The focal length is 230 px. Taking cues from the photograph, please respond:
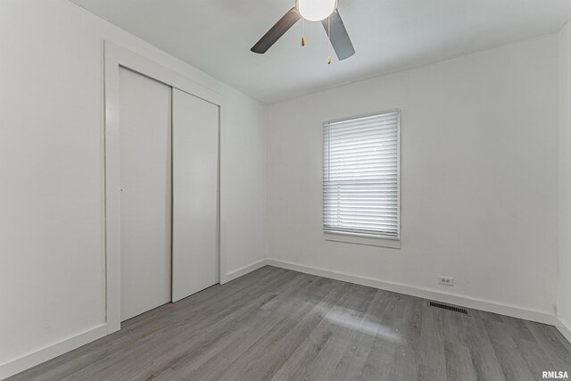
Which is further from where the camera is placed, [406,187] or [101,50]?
[406,187]

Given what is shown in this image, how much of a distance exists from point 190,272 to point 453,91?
3.63m

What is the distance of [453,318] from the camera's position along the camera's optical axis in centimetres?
224

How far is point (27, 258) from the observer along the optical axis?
5.27 feet

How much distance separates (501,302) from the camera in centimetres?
231

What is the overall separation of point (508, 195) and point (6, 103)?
4183 mm

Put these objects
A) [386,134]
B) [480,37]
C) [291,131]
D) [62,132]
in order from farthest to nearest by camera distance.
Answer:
[291,131] > [386,134] > [480,37] > [62,132]

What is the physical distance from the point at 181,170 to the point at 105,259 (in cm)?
111

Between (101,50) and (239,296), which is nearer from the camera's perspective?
(101,50)

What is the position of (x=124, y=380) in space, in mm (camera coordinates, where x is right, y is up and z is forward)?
(-1049, -1237, 1505)

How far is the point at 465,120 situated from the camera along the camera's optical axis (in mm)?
2479

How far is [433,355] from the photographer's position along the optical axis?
1.73m

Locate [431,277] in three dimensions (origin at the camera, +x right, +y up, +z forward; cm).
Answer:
(167, -99, 264)

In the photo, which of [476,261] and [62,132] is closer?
[62,132]

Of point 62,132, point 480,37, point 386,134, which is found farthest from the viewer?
point 386,134

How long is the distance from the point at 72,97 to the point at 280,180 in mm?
2611

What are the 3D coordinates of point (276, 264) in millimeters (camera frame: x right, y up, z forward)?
(-155, -1222, 3812)

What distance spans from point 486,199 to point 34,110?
399 cm

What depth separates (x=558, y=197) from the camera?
2111 millimetres

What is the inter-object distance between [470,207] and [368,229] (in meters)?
1.10

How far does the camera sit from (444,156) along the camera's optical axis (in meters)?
2.58

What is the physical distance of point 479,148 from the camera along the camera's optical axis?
241 cm

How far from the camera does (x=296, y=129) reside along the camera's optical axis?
3643mm
